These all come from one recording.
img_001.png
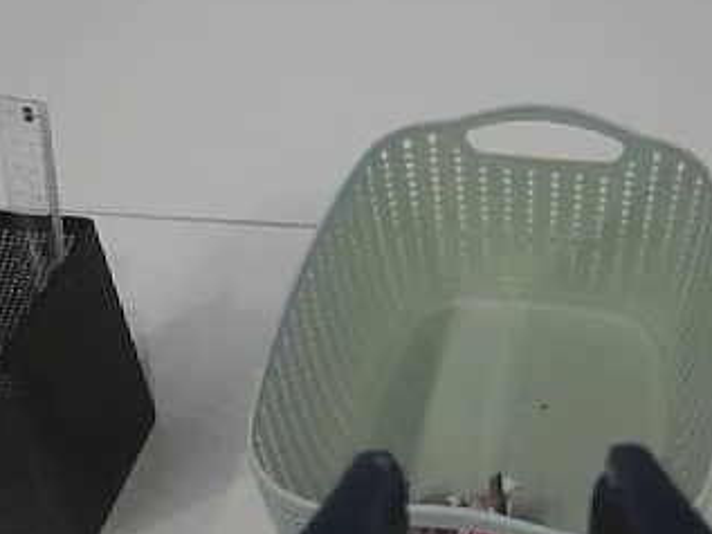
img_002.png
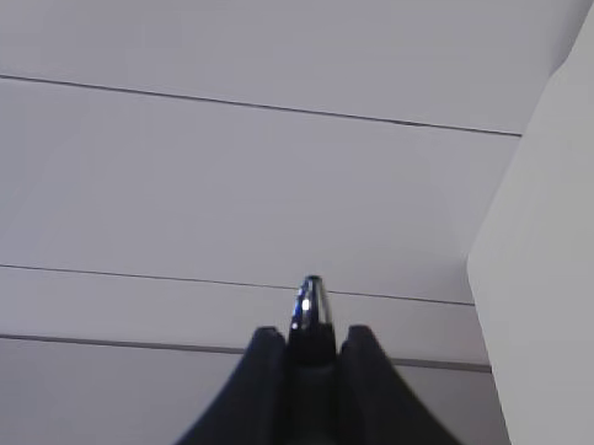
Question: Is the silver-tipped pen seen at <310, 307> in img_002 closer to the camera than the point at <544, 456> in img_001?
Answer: Yep.

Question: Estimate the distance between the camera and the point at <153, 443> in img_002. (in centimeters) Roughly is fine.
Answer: 116cm.

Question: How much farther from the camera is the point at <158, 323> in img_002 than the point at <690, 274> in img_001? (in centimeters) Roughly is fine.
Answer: 81cm.

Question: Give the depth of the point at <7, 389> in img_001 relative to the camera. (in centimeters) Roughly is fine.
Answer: 38cm.

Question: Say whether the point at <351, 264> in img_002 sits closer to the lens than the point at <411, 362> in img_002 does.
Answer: Yep.

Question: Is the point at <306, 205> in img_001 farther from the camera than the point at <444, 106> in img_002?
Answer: Nope.

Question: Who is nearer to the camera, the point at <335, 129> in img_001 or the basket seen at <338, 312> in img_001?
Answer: The basket seen at <338, 312> in img_001.

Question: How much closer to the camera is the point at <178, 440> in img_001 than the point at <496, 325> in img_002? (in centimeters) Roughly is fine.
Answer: 50cm.

